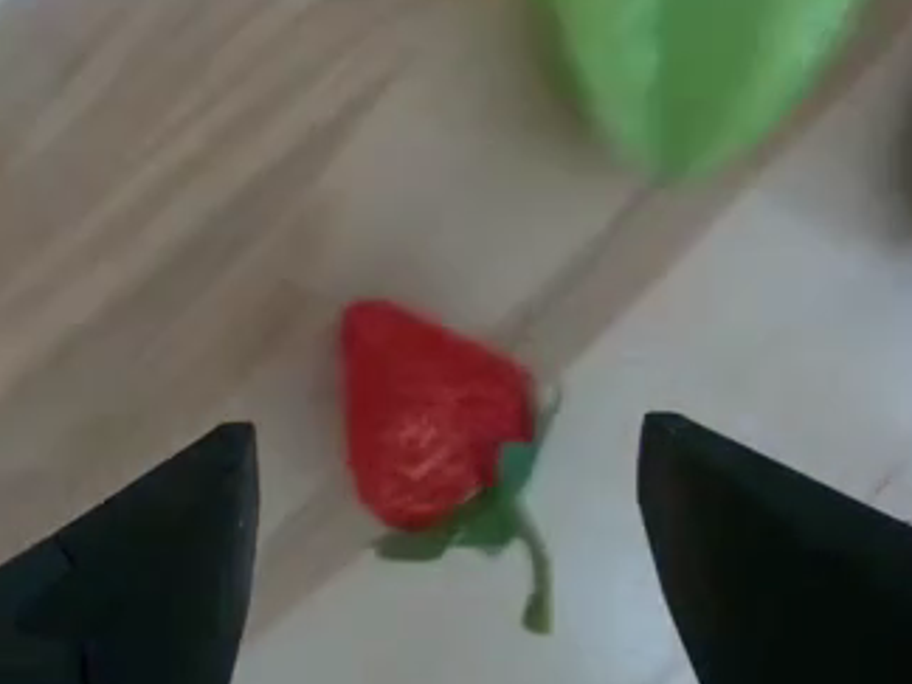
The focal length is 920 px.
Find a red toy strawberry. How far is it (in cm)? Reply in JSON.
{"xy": [443, 420], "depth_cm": 12.6}
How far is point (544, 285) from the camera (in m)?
0.16
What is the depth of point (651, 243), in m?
0.16
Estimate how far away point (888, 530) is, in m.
0.07
